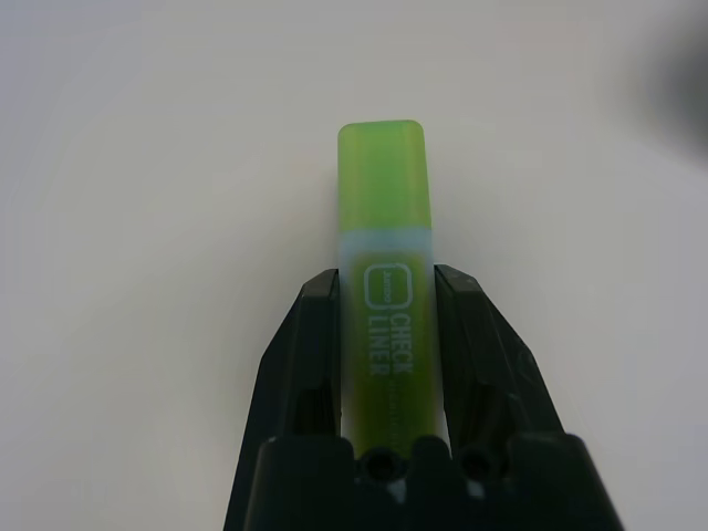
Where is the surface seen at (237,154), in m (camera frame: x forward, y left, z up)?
(0.180, 0.048, 0.047)

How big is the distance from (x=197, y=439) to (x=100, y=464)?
0.116 ft

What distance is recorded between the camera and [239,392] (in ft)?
0.490

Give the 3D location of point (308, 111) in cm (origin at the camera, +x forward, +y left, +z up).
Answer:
(18.1, 1.9, 6.5)

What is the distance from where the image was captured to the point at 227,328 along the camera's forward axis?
0.157 m

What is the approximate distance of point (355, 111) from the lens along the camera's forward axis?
0.178 meters

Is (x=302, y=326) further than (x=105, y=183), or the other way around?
(x=105, y=183)

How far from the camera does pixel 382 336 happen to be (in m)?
0.103

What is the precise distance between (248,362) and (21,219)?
12.4 centimetres

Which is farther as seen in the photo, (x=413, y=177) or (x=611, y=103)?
(x=611, y=103)

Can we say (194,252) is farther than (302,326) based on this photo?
Yes

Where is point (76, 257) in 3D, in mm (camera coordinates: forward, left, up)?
(177, 112, 5)

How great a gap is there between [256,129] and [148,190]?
51 millimetres

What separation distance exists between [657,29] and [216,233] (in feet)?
0.617

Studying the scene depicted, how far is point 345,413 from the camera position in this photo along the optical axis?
10.2cm

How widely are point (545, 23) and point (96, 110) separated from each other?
0.199 meters

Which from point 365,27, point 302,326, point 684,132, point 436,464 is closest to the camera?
point 436,464

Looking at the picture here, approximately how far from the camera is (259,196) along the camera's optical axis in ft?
0.566

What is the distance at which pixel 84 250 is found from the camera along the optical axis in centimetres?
17.7

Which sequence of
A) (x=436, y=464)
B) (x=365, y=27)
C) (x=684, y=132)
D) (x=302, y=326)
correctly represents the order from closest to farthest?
(x=436, y=464) < (x=302, y=326) < (x=684, y=132) < (x=365, y=27)

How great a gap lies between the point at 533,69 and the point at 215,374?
16.7 centimetres

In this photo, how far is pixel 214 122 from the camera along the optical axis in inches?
7.38

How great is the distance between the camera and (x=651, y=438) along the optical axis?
0.419 feet
